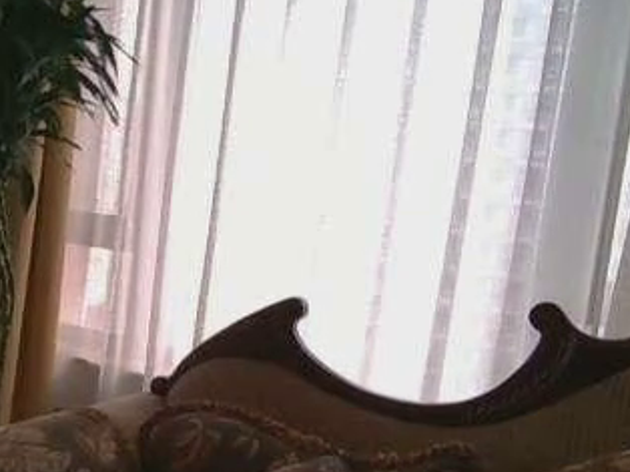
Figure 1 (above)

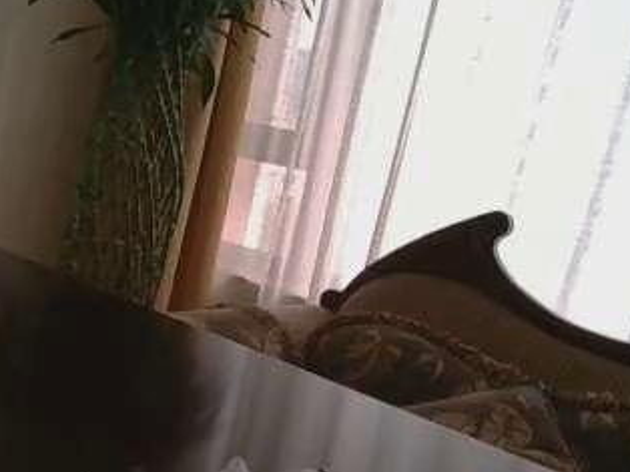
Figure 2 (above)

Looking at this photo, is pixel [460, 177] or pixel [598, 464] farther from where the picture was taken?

I'd go with pixel [460, 177].

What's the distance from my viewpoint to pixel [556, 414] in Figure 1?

Somewhere near 160 centimeters.

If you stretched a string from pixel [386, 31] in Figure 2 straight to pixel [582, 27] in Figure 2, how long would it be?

Close to 56 centimeters.

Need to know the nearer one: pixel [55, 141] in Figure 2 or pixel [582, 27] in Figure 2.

Closer: pixel [582, 27] in Figure 2

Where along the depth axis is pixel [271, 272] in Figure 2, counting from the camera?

About 266 centimeters.

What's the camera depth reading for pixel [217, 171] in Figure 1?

Depth: 253 centimeters.

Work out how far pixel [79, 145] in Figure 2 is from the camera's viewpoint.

About 280 centimeters from the camera.

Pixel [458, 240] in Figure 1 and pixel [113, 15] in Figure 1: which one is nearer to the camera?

The nearer one is pixel [458, 240] in Figure 1.

